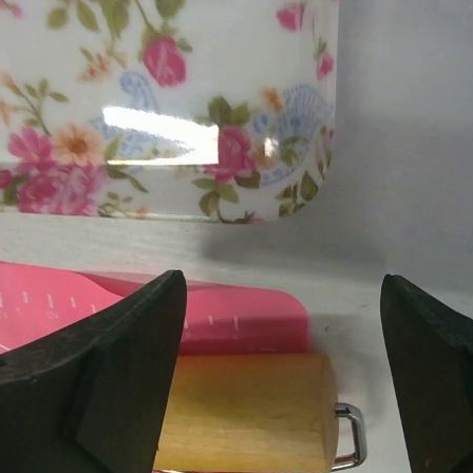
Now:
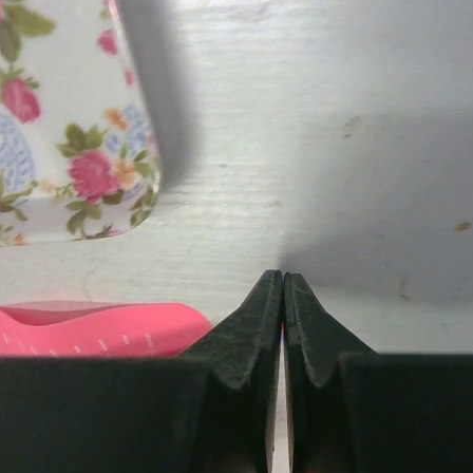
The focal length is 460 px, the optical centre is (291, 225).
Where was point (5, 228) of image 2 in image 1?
[123, 198]
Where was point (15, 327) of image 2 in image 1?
[88, 295]
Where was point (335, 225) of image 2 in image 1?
[468, 236]
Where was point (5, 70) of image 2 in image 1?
[157, 26]
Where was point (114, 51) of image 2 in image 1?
[294, 27]
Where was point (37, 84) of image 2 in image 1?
[190, 48]
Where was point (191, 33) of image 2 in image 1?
[381, 22]
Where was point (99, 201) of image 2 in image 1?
[232, 182]
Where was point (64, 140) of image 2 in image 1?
[205, 113]
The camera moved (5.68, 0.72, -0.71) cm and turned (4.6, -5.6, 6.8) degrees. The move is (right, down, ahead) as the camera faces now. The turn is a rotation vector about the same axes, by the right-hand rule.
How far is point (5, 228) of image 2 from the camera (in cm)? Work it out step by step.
Match in image 1: (123, 198)
Lens distortion: small
With the camera's turn undone = (123, 198) rotated by (-4.6, 5.6, -6.8) degrees = (172, 252)
Parallax in x = 172 - 5 = 167 px
Pixels from centre = 172 - 291 = -119 px
Depth = (focal length * move right - pixels from centre * move ahead) / parallax = (460 * 5.68 - (-119) * (-0.71)) / 167 = (2612.8 - 84.49) / 167 = 2528.31 / 167 = 15.1 cm
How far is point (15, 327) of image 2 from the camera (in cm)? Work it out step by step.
Match in image 1: (88, 295)
Lens distortion: small
With the camera's turn undone = (88, 295) rotated by (-4.6, 5.6, -6.8) degrees = (148, 351)
Parallax in x = 148 - 15 = 133 px
Pixels from centre = 148 - 291 = -143 px
Depth = (focal length * move right - pixels from centre * move ahead) / parallax = (460 * 5.68 - (-143) * (-0.71)) / 133 = (2612.8 - 101.53) / 133 = 2511.27 / 133 = 18.9 cm
